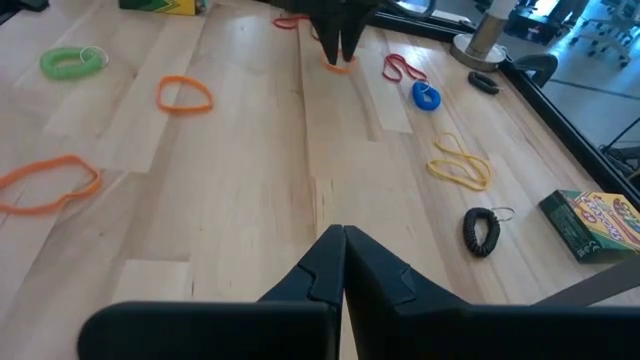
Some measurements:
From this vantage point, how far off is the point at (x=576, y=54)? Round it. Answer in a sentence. From where the picture was taken, the point at (x=576, y=54) is about 3.58 m away.
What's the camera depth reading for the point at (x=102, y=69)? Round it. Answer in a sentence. Judging by eye, the point at (x=102, y=69) is 0.34 m from the camera.
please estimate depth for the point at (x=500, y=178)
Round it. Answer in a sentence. The point at (x=500, y=178) sits 0.38 m from the camera.
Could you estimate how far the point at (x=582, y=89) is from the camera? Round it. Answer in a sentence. The point at (x=582, y=89) is at a depth of 2.97 m.
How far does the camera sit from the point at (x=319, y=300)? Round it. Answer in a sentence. Measured from the camera, the point at (x=319, y=300) is 0.06 m away.
